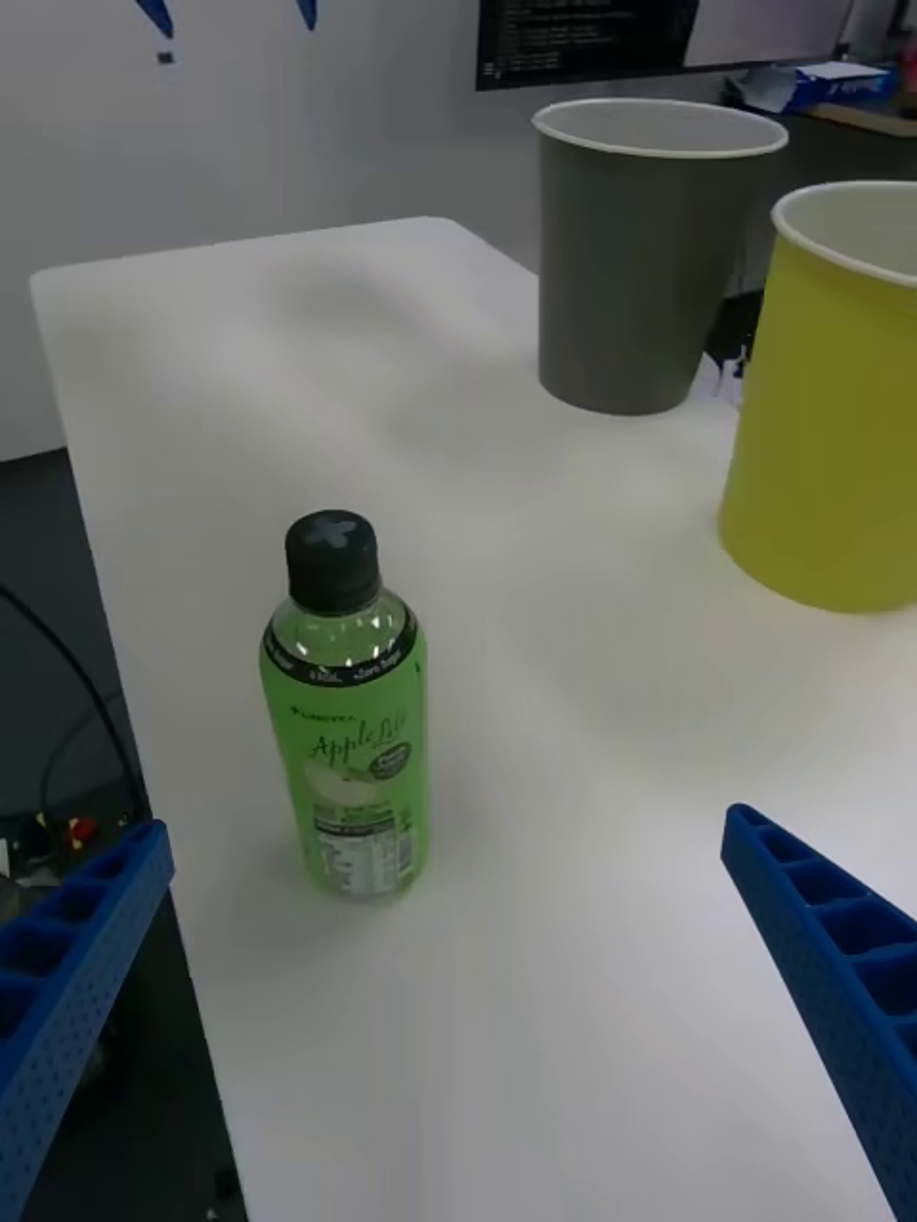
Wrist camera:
What distance is the bottle near (344, 680) from the camera at?
Answer: The image puts the bottle near (344, 680) at a depth of 0.257 m.
will need to grip the black cap near (329, 562), how wide is it
Answer: A gripper closing on the black cap near (329, 562) needs an opening of about 0.029 m.
Tell me the width of the bottle near (344, 680) in the real world.
Answer: The span of the bottle near (344, 680) from edge to edge is 0.058 m.
how far apart the bottle near (344, 680) and the black cap near (329, 562)
Answer: The straight-line distance between the bottle near (344, 680) and the black cap near (329, 562) is 0.044 m.
Please tell me the depth of the black cap near (329, 562) as seen from the camera.
Answer: Seen from the camera, the black cap near (329, 562) lies at a depth of 0.237 m.
